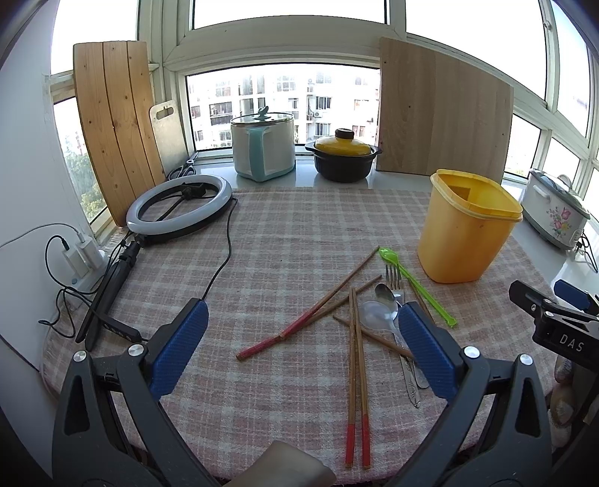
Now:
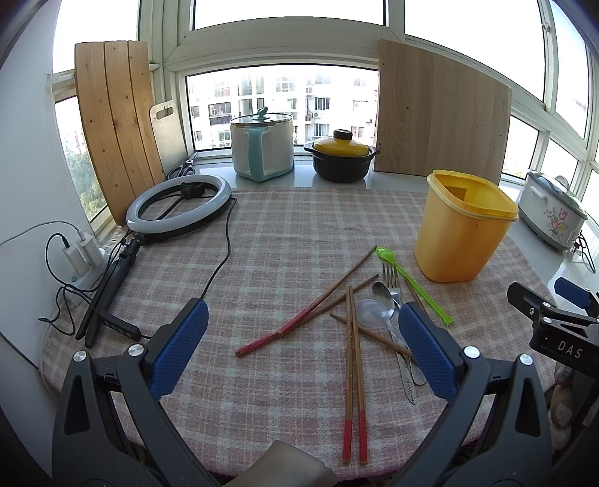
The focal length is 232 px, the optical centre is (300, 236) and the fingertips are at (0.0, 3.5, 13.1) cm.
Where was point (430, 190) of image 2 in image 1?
[433, 190]
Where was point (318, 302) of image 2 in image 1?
[320, 305]
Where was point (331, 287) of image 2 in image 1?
[334, 288]
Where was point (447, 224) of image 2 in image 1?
[452, 225]
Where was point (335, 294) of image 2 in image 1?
[338, 295]
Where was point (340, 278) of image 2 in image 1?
[343, 279]
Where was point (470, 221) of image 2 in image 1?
[474, 222]
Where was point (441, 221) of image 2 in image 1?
[446, 221]
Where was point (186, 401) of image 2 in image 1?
[187, 405]
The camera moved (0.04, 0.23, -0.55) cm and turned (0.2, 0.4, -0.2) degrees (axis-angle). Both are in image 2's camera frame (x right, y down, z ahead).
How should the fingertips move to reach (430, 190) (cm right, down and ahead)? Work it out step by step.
Same point in image 1: (433, 190)
Lens distortion: too large to triangulate
Depth ≈ 29.0 cm
Right of the camera ≈ 18.6 cm
Down from the camera ≈ -6.6 cm
Offset = (right, down, depth) − fingertips = (18.6, -6.6, 29.0) − (0.0, 3.5, 13.1) = (18.6, -10.1, 15.9) cm
Is that point where the fingertips would close? no
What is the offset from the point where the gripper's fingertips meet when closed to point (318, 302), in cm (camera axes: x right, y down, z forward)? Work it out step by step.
Same point in image 1: (320, 305)
Lens distortion: small
Corrected for the turn = (320, 305) rotated by (-0.2, -0.4, 0.2) degrees = (318, 306)
Parallax in y = 306 − 302 = 4 px, too small to triangulate
Depth ≈ 27.6 cm
Right of the camera ≈ 2.1 cm
Down from the camera ≈ 8.1 cm
Offset = (right, down, depth) − fingertips = (2.1, 8.1, 27.6) − (0.0, 3.5, 13.1) = (2.1, 4.6, 14.5) cm
Is that point where the fingertips would close? no
